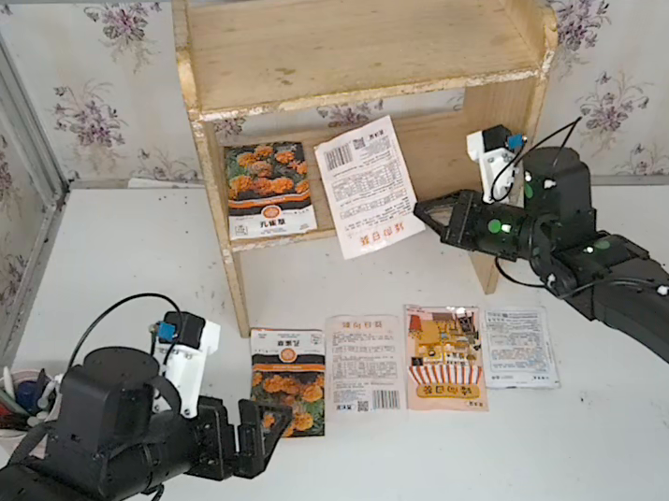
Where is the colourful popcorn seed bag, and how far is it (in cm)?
(444, 347), 101.1 cm
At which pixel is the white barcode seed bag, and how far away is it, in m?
(365, 350), 1.009 m
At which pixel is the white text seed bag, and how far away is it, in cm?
(520, 348), 101.0 cm
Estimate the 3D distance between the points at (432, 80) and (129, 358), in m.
0.42
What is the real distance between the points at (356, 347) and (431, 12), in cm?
47.9
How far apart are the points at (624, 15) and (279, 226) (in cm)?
62.3
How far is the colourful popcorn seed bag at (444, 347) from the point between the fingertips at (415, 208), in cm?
25.8
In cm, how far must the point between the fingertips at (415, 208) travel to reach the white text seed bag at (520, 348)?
30.3
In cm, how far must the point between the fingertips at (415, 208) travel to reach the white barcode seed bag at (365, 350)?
26.3
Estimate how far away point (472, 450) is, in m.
0.93
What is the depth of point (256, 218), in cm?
89.0
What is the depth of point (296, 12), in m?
0.82
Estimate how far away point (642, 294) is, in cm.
59.8
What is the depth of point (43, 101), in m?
1.13
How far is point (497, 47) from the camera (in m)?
0.78
